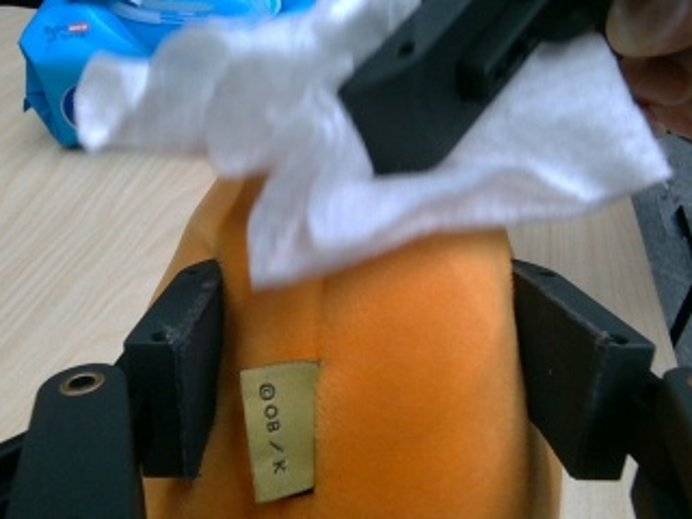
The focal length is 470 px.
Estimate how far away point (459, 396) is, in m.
0.074
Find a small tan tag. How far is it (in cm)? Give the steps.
Position in the image: (280, 383)
Edges: (277, 364), (293, 492)
Apparent span = √((293 − 277)² + (492 − 364)²) = 129 px
True span ≈ 2.0 cm
Depth = focal length × true span / apparent span = 470 × 2.0 / 129 = 7.3 cm
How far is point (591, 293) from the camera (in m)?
0.231
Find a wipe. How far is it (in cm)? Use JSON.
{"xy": [556, 141], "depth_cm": 8.4}
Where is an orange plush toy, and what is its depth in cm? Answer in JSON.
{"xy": [401, 437], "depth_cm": 7.2}
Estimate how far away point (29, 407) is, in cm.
18.5
